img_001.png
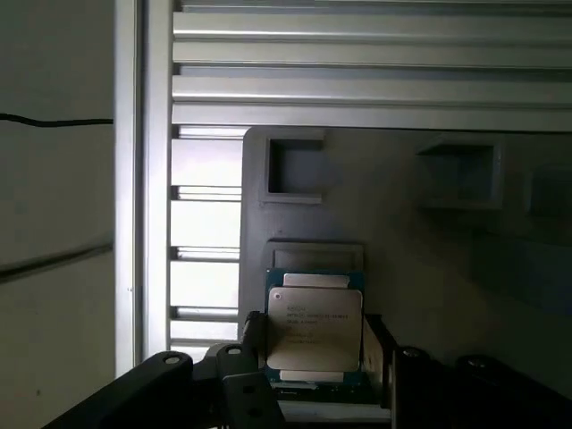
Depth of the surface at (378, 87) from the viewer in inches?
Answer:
8.8
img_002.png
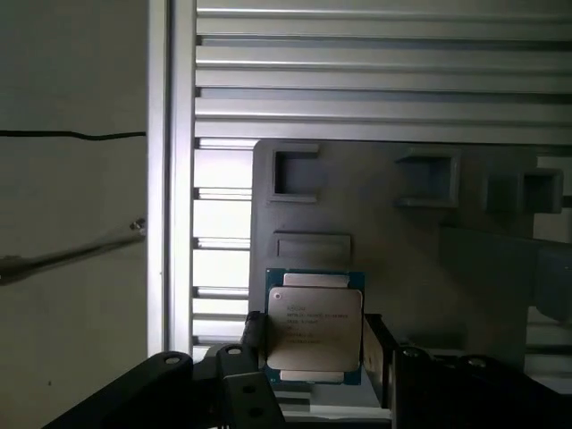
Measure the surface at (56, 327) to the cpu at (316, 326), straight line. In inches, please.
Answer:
49.9
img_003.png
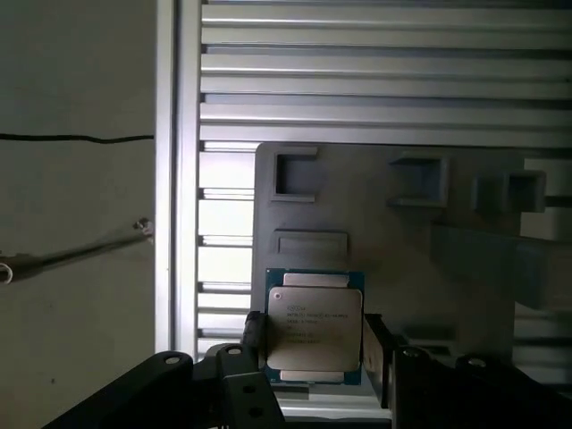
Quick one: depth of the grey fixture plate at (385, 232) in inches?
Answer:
11.3
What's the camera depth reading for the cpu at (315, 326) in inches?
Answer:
6.2
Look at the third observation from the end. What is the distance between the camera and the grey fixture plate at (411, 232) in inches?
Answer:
8.7
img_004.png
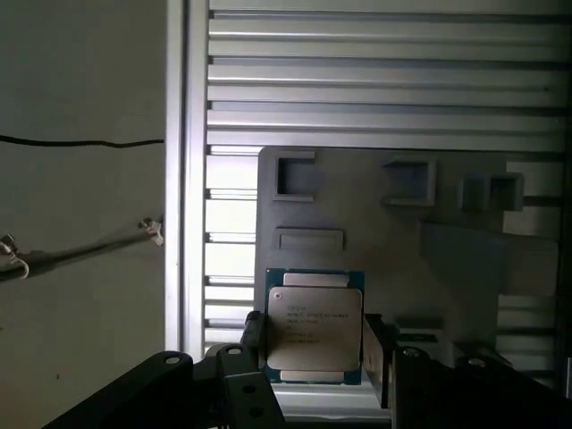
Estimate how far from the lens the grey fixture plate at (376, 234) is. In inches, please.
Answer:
12.3
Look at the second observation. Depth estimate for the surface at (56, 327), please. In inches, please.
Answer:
44.5
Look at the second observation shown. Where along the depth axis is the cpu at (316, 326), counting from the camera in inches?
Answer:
6.2
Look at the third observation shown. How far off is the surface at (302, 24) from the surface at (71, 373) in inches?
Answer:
52.1
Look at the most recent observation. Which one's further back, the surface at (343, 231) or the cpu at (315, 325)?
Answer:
surface at (343, 231)
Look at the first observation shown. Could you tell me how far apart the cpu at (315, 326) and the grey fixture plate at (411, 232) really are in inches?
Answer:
3.9
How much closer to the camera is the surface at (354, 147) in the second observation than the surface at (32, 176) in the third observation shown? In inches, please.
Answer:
33.4
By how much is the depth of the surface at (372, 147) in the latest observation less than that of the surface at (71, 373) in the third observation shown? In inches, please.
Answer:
33.4
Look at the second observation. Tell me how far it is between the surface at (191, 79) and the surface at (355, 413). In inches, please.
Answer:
11.7
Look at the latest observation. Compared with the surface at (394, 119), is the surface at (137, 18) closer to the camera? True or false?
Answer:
false
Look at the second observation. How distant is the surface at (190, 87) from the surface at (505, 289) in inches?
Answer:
9.9
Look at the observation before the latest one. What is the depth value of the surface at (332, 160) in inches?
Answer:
11.3
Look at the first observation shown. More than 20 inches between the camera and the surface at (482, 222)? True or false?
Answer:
false
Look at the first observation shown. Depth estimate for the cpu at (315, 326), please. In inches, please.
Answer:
6.3
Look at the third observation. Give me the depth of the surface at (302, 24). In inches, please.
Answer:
11.3
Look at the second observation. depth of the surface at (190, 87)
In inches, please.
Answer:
10.9
